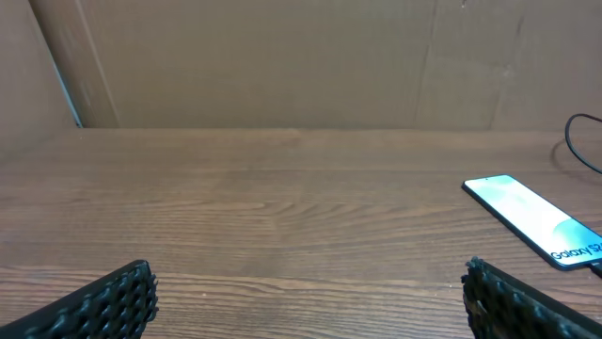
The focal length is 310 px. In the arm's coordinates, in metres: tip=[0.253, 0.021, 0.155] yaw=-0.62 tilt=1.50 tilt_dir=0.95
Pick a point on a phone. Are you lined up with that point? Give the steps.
Phone: at (567, 244)
Spot straight below the gripper: below the picture
Offset right in the picture: about 0.277 m
Offset up in the picture: about 0.171 m
Picture right, in the arm's axes = (cos(yaw), sin(yaw)) = (cos(-0.62), sin(-0.62)) = (0.814, -0.581)
Picture up, in the arm's axes = (-sin(yaw), cos(yaw)) = (0.581, 0.814)
Move = offset right * picture right + offset up * picture up = 0.277 * (0.814, -0.581) + 0.171 * (0.581, 0.814) = (0.325, -0.022) m
Target = tip + move = (0.253, 0.021) + (0.325, -0.022) = (0.578, -0.001) m
Distance to move = sqrt(0.325^2 + (-0.022)^2) = 0.326 m
Lined up (within 0.02 m)? 0.326 >= 0.02, so no
